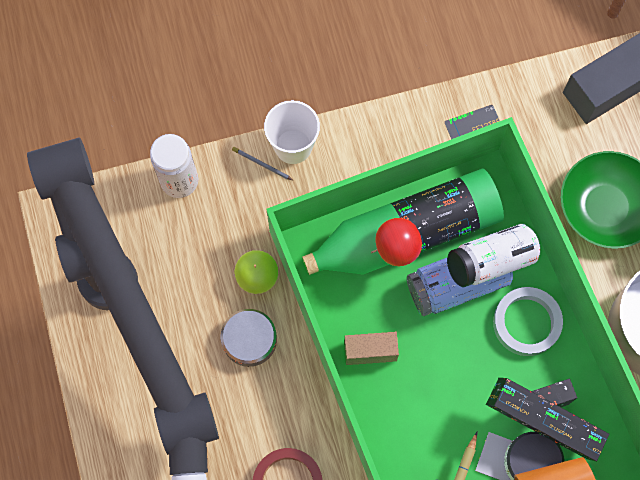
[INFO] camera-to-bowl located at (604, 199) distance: 1.96 meters
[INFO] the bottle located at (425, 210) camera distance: 1.87 meters
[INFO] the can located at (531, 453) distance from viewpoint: 1.81 meters
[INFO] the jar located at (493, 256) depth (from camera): 1.79 meters
